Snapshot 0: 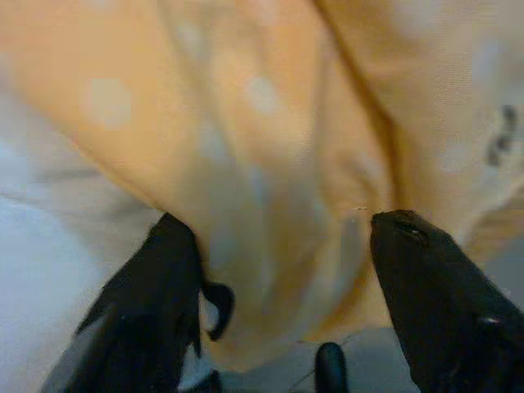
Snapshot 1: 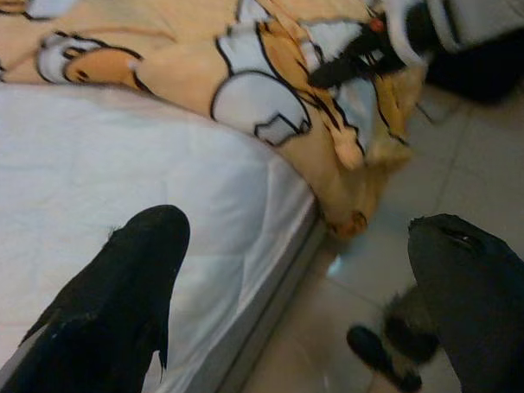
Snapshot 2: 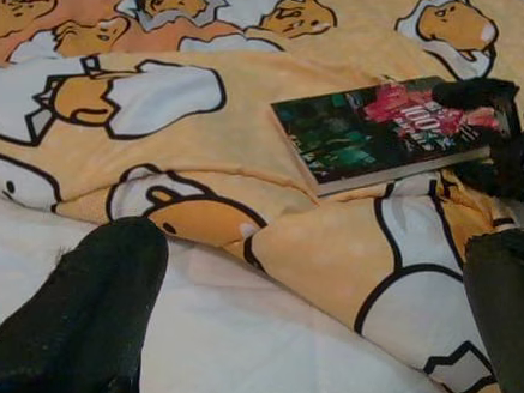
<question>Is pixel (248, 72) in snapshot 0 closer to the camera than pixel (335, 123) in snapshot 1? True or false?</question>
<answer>true</answer>
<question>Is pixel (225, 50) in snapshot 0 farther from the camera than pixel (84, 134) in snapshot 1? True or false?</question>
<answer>false</answer>
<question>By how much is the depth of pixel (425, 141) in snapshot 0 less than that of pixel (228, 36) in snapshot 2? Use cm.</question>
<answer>53.8</answer>
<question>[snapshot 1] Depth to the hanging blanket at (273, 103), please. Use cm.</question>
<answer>38.9</answer>
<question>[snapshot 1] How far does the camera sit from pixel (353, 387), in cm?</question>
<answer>79.4</answer>
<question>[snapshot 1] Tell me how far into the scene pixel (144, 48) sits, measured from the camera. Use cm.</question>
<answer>39.0</answer>
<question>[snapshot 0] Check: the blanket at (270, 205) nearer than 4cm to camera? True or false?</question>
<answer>false</answer>
